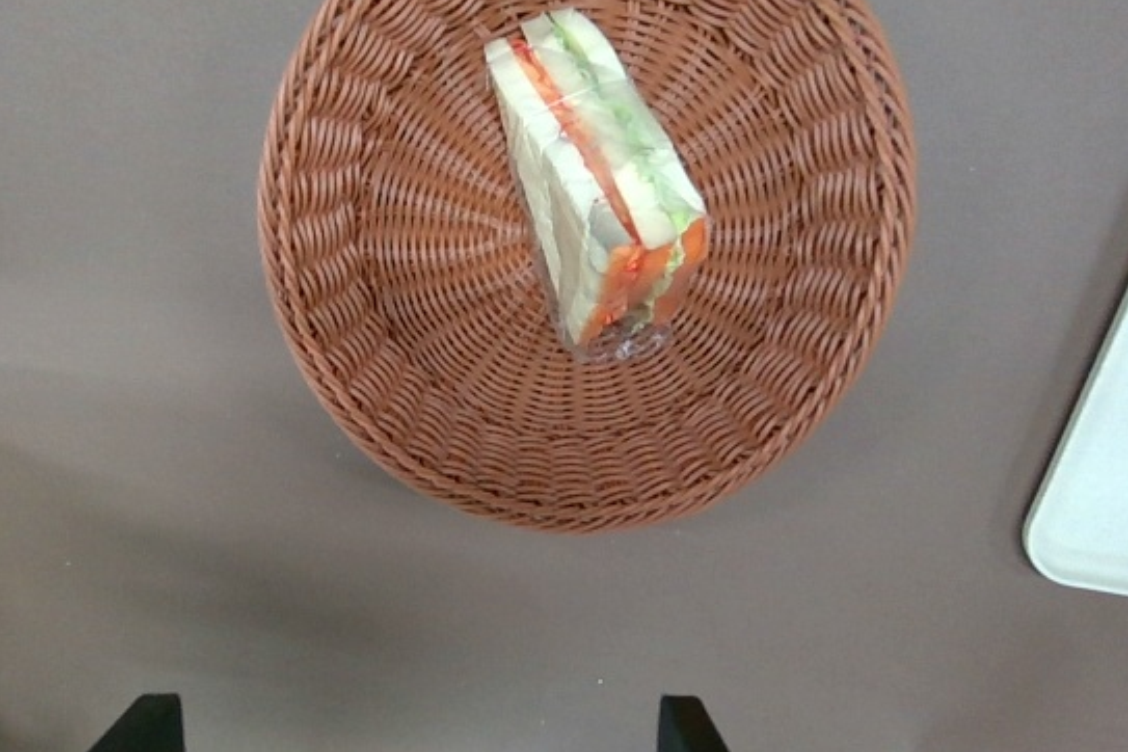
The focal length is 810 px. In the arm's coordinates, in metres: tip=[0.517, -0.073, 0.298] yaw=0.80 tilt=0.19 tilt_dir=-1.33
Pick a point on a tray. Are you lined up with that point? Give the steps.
Tray: at (1095, 480)
Spot straight below the gripper: (516, 375)
Gap right in the picture ≈ 0.315 m
Gap up in the picture ≈ -0.059 m
Picture right, in the arm's axes = (cos(yaw), sin(yaw)) = (cos(0.80), sin(0.80)) = (0.697, 0.717)
Picture up, in the arm's axes = (-sin(yaw), cos(yaw)) = (-0.717, 0.697)
Move = gap right · picture right + gap up · picture up = 0.315 · (0.697, 0.717) + (-0.059) · (-0.717, 0.697) = (0.262, 0.185) m
Goal = tip + move = (0.517, -0.073) + (0.262, 0.185) = (0.779, 0.112) m
Distance to move = √(0.262² + 0.185²) = 0.321 m
Lined up (within 0.02 m)? 0.321 ≥ 0.02, so no
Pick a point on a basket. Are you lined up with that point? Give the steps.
Basket: at (401, 293)
Spot straight below the gripper: (516, 375)
Gap right in the picture ≈ -0.059 m
Gap up in the picture ≈ 0.043 m
Picture right, in the arm's axes = (cos(yaw), sin(yaw)) = (cos(0.80), sin(0.80)) = (0.697, 0.717)
Picture up, in the arm's axes = (-sin(yaw), cos(yaw)) = (-0.717, 0.697)
Move = gap right · picture right + gap up · picture up = -0.059 · (0.697, 0.717) + 0.043 · (-0.717, 0.697) = (-0.072, -0.012) m
Goal = tip + move = (0.517, -0.073) + (-0.072, -0.012) = (0.445, -0.085) m
Distance to move = √((-0.072)² + (-0.012)²) = 0.073 m
Lined up (within 0.02 m)? 0.073 ≥ 0.02, so no
